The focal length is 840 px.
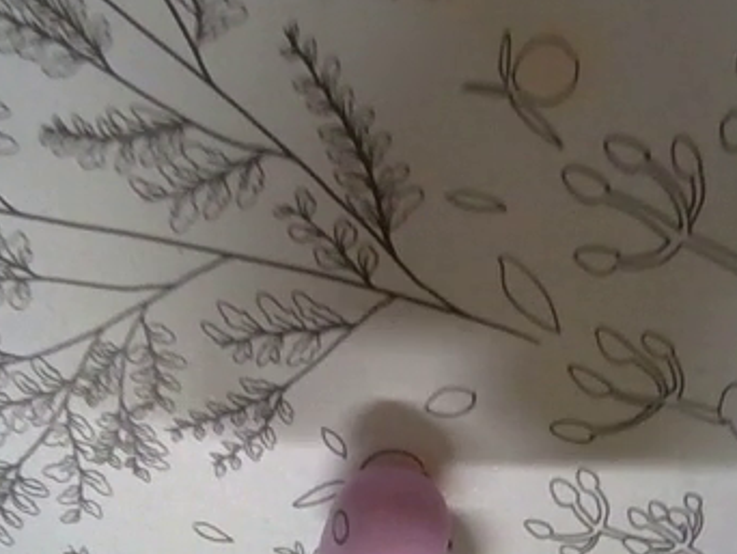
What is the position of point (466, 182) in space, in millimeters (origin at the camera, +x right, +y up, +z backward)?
(11, 11, -96)

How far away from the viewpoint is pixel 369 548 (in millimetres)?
99

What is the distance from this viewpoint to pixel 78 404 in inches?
4.38

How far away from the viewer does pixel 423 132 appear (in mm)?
95

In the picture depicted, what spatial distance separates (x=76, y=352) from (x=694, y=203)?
0.255 feet

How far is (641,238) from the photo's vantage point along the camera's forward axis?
0.097 m

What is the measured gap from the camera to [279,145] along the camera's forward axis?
9.6cm

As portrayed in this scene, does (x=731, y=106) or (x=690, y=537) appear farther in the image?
(x=690, y=537)

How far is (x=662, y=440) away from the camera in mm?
106

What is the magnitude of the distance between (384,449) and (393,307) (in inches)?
0.80

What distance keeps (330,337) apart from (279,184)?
20 mm

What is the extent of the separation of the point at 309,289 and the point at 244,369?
0.047 ft

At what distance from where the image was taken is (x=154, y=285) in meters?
0.104

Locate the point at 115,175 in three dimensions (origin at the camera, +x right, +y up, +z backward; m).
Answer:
(-0.030, 0.012, -0.099)

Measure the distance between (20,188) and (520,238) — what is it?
0.060 metres

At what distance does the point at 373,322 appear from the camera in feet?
0.340

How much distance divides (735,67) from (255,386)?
0.067 m

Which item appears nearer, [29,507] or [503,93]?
[503,93]

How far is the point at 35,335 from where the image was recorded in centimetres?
10.8

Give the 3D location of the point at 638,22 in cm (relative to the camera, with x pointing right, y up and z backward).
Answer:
(2.8, 2.6, -8.9)
